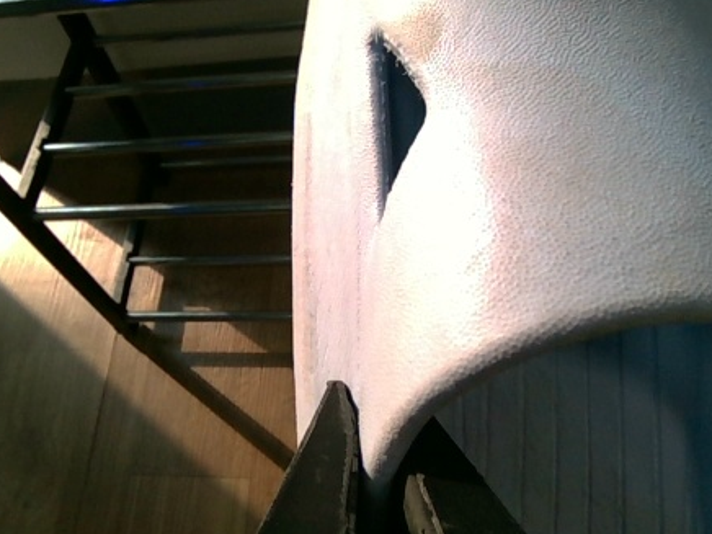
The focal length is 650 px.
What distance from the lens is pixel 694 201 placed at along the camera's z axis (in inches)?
2.67

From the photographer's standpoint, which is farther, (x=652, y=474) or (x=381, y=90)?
(x=652, y=474)

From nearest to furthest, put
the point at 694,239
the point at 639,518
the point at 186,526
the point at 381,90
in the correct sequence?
the point at 694,239, the point at 381,90, the point at 639,518, the point at 186,526

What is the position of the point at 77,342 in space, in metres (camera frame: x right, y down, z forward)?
(-0.291, 0.079, 0.663)

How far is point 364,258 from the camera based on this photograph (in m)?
0.086

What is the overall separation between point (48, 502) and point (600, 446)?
1.917ft

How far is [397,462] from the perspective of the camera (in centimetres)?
7.5

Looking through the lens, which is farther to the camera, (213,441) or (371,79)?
(213,441)

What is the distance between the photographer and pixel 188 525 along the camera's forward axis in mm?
574

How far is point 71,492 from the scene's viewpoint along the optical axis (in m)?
0.591

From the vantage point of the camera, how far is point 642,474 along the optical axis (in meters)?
0.143

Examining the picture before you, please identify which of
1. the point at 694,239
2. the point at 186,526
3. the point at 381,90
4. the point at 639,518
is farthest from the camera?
the point at 186,526

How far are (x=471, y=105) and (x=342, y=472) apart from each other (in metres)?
0.044

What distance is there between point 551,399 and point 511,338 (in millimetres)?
95

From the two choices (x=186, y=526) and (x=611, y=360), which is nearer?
(x=611, y=360)

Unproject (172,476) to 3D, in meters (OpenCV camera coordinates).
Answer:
(-0.171, 0.194, 0.595)

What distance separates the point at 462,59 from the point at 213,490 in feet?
1.892

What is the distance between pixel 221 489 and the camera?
1.929ft

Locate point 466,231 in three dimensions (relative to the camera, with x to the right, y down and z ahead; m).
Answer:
(0.012, -0.004, 0.069)

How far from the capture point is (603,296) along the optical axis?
63mm

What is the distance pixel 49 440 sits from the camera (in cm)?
61.5

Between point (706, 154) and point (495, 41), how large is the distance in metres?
0.027
